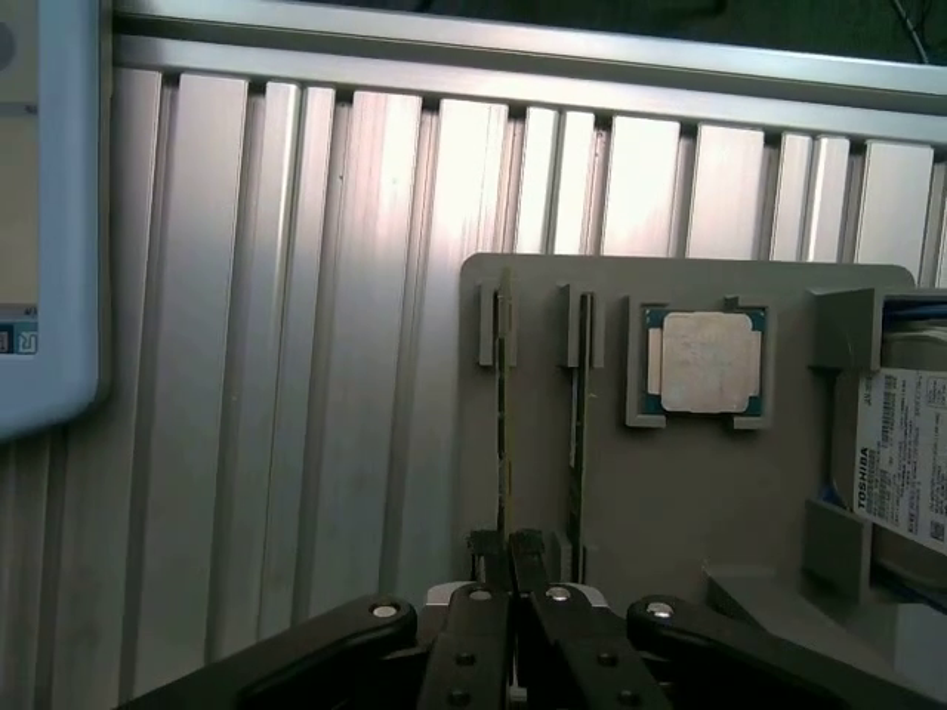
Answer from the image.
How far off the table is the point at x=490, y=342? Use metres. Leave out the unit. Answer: 0.026
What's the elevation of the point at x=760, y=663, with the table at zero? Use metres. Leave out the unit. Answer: 0.187
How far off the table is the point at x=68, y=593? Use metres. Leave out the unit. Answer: 0.000
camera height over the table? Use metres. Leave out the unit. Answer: 0.269
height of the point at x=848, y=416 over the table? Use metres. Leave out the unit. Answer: 0.026
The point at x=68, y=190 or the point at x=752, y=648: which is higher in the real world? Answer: point at x=752, y=648
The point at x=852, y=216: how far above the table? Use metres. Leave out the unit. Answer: 0.000
